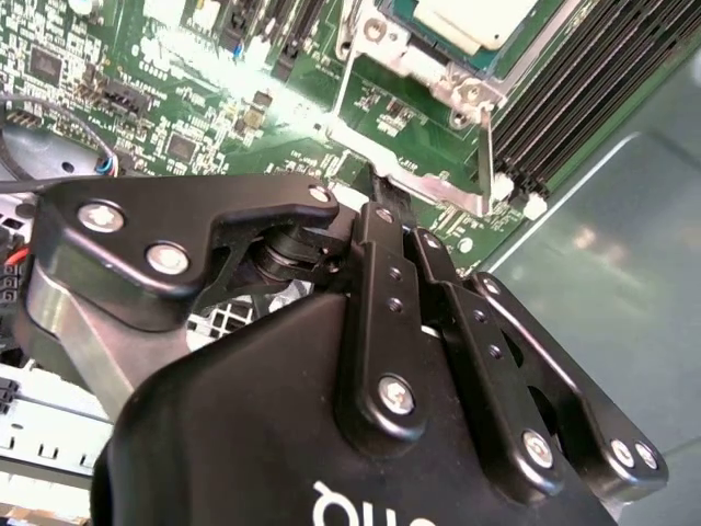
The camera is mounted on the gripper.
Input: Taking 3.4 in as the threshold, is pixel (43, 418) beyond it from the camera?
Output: yes
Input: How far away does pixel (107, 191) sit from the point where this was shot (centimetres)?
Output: Around 7.8 cm.
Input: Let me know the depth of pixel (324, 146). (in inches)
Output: Estimated at 7.8 in.
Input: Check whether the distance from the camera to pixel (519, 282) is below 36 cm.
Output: yes
